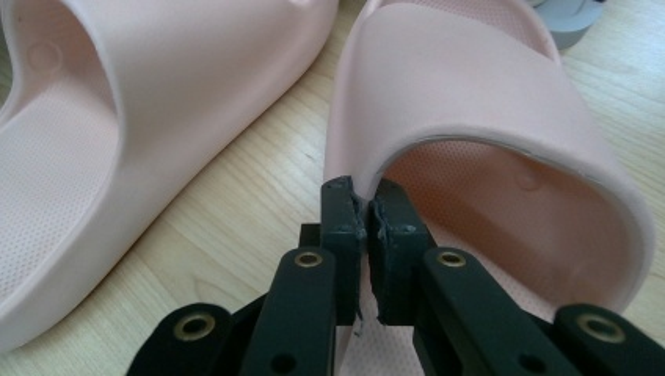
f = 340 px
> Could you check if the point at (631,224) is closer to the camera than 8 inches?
Yes
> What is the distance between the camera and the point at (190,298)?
About 6.1 inches
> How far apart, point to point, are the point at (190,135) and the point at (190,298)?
About 2.9 inches
